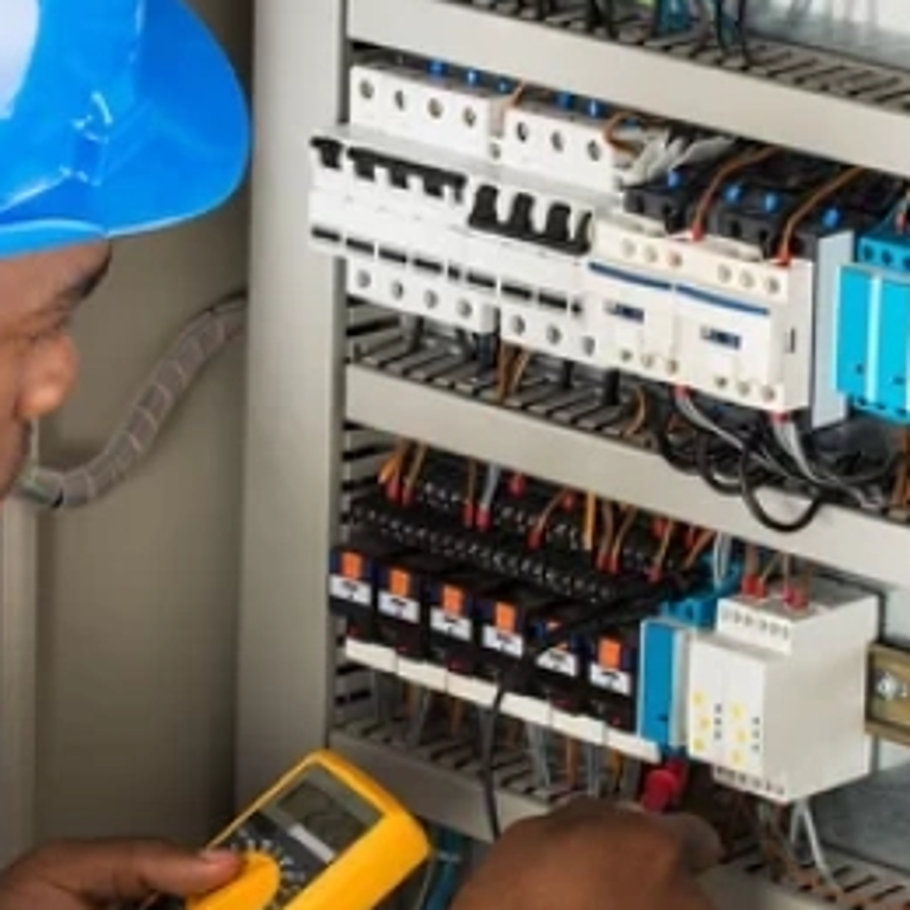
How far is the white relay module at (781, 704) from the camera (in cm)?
210.9
